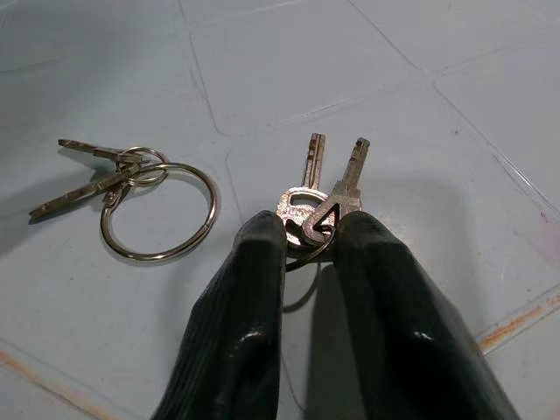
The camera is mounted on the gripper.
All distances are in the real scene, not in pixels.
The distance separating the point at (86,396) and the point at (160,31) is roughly 18 cm.
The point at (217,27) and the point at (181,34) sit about 2 cm from each other.
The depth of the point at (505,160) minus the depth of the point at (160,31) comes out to -6 cm.
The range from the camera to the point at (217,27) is 20 cm.
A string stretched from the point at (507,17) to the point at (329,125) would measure 13 cm.
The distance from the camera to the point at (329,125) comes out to 15 cm.
